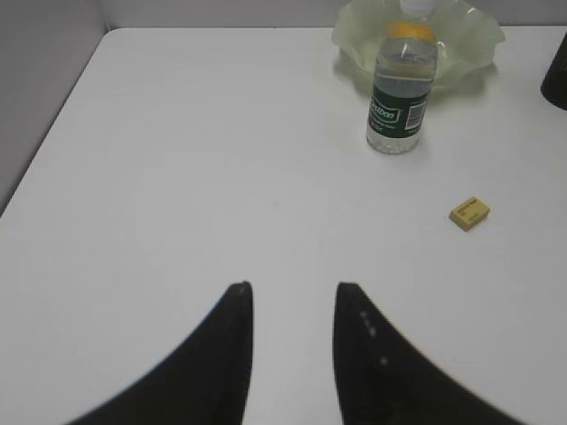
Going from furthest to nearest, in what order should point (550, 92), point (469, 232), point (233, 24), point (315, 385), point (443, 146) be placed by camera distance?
1. point (233, 24)
2. point (550, 92)
3. point (443, 146)
4. point (469, 232)
5. point (315, 385)

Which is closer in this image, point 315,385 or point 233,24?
point 315,385

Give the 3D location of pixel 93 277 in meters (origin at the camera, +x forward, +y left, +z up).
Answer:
(0.403, 0.168, -0.057)

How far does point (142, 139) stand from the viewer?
521 mm

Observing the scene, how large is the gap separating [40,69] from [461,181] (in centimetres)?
48.3

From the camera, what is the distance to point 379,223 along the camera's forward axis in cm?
43.7

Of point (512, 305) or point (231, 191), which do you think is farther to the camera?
point (231, 191)

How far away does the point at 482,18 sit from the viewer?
0.587 meters

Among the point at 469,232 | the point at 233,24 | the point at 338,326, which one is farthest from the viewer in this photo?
the point at 233,24

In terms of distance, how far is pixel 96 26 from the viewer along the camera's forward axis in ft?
2.122

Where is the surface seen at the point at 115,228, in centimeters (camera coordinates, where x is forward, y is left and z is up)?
(43.7, 16.2, -1.6)

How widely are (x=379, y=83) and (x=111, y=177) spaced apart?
297 mm

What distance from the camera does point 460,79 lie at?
0.539 meters

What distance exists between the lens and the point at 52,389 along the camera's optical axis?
1.120 ft

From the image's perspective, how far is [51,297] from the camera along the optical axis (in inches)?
15.38

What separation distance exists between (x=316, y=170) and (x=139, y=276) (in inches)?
8.26

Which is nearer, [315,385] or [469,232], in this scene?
[315,385]

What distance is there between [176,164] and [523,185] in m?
0.366

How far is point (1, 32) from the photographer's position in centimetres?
44.0

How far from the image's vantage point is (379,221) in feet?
1.437

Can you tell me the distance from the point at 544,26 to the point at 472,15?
153mm

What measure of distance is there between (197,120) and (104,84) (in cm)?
15.2

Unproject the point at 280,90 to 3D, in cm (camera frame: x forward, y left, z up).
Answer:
(58.0, 0.4, 16.0)
